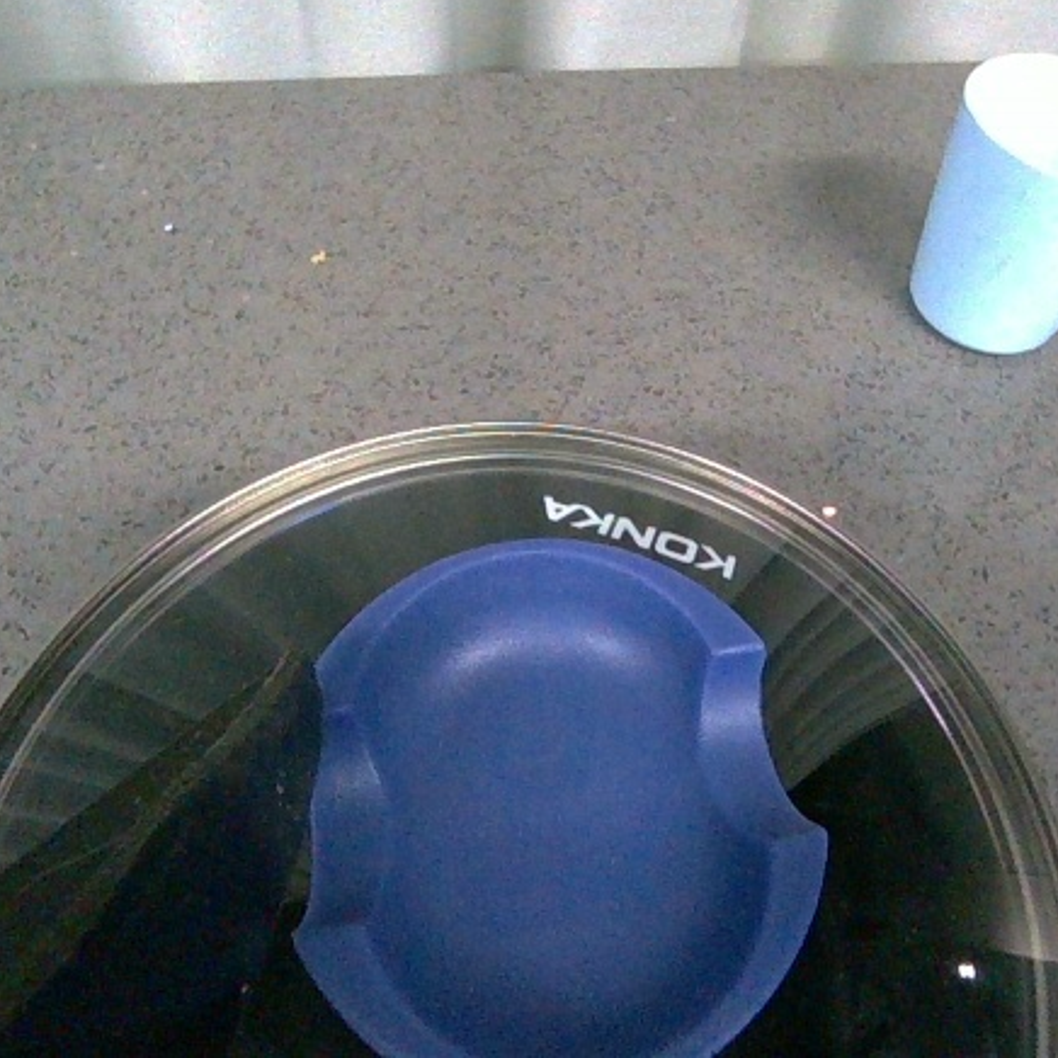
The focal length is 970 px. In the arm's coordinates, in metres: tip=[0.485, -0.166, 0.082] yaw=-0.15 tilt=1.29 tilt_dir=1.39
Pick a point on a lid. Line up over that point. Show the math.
Lid: at (243, 573)
Where the gripper would land: (675, 752)
Error right in the image: about -0.067 m
Error up in the image: about 0.051 m
Image right, in the arm's axes = (cos(yaw), sin(yaw)) = (cos(-0.15), sin(-0.15)) = (0.989, -0.149)
Image up, in the arm's axes = (-sin(yaw), cos(yaw)) = (0.149, 0.989)
Move = error right * image right + error up * image up = -0.067 * (0.989, -0.149) + 0.051 * (0.149, 0.989) = (-0.059, 0.060) m
Target = tip + move = (0.485, -0.166) + (-0.059, 0.060) = (0.426, -0.106) m
Length of the move = sqrt((-0.059)^2 + 0.060^2) = 0.084 m
Lined up before the move (within 0.02 m)? 0.084 >= 0.02, so no
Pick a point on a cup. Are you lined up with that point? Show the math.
Cup: at (998, 246)
Where the gripper would land: (675, 752)
Error right in the image: about 0.125 m
Error up in the image: about 0.220 m
Image right, in the arm's axes = (cos(yaw), sin(yaw)) = (cos(-0.15), sin(-0.15)) = (0.989, -0.149)
Image up, in the arm's axes = (-sin(yaw), cos(yaw)) = (0.149, 0.989)
Move = error right * image right + error up * image up = 0.125 * (0.989, -0.149) + 0.220 * (0.149, 0.989) = (0.156, 0.199) m
Target = tip + move = (0.485, -0.166) + (0.156, 0.199) = (0.641, 0.033) m
Length of the move = sqrt(0.156^2 + 0.199^2) = 0.253 m
Lined up (within 0.02 m)? 0.253 >= 0.02, so no
